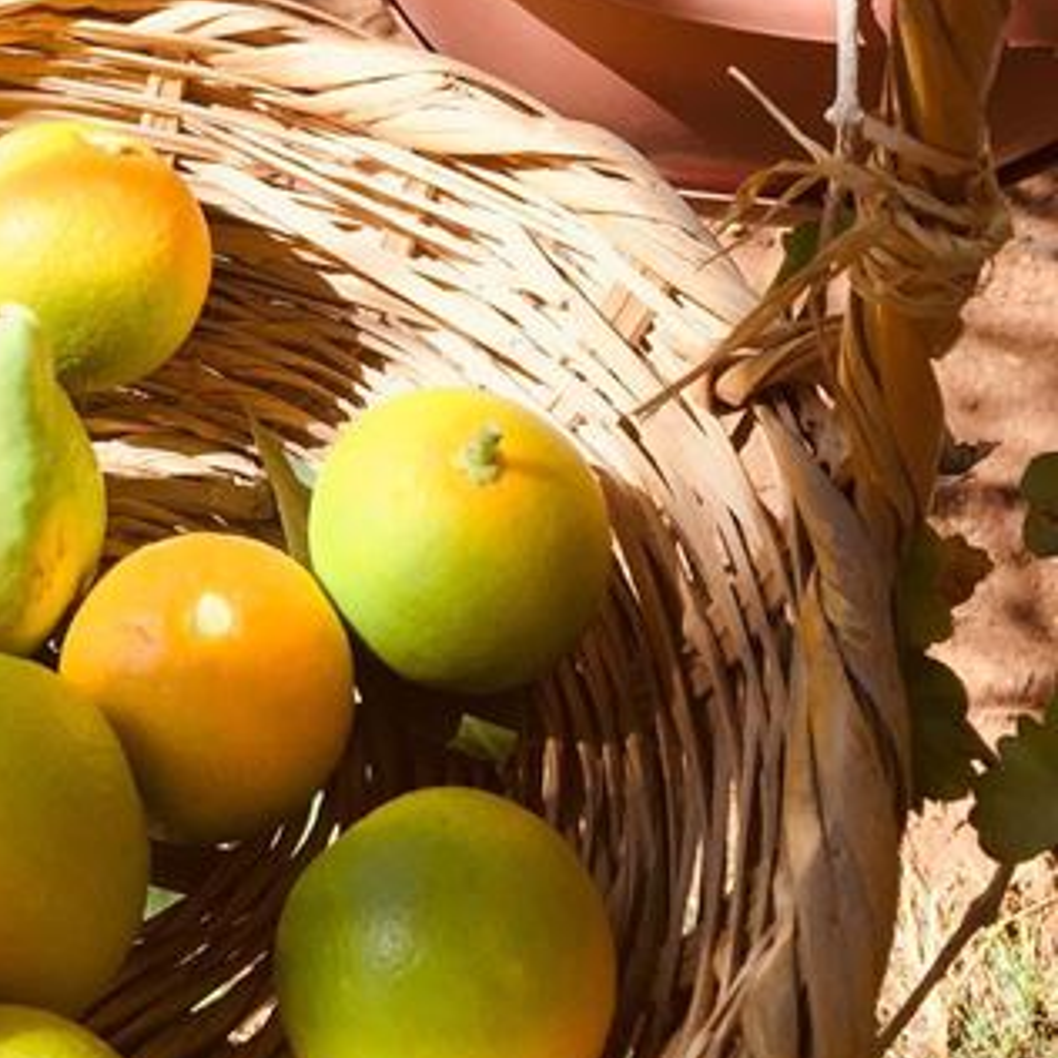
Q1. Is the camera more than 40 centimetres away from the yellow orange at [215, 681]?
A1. yep

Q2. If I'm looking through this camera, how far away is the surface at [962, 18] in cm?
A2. 63.7 centimetres

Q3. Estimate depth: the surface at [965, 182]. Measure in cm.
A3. 66.2 centimetres

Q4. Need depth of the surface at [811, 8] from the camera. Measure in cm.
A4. 95.9 centimetres

